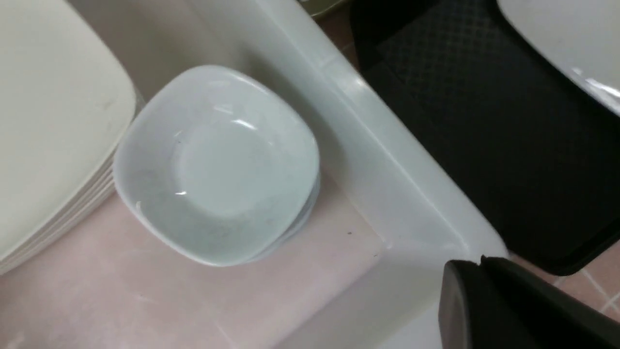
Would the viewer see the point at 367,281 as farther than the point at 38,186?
Yes

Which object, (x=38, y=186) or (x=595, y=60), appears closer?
(x=38, y=186)

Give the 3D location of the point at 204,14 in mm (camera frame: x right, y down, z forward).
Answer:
(-99, -153, 407)

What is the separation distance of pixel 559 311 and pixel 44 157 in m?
0.356

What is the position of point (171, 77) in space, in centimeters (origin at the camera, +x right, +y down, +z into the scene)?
(-13.2, -9.6, 41.2)

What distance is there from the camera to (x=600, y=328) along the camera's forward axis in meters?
0.087

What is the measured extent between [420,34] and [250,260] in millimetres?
273

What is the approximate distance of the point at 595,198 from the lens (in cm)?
39.6

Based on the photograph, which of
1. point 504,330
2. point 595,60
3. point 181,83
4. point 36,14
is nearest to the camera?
point 504,330

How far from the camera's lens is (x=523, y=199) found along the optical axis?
1.294 ft

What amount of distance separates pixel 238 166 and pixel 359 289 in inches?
5.88

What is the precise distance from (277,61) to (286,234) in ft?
0.401

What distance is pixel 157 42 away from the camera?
0.417 m

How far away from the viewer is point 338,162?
354 millimetres

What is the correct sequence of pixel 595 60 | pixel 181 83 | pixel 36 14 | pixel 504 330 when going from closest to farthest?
1. pixel 504 330
2. pixel 181 83
3. pixel 36 14
4. pixel 595 60

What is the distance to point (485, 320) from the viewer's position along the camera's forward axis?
3.55 inches

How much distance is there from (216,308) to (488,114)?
30.2cm

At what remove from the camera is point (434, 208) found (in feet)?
0.828

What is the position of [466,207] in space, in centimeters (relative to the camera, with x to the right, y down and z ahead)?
(8.8, 1.6, 25.0)

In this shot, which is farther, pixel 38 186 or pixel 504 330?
pixel 38 186

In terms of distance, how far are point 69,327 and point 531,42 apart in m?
0.487

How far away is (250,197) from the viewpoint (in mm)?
319

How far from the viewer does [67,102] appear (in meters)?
0.342
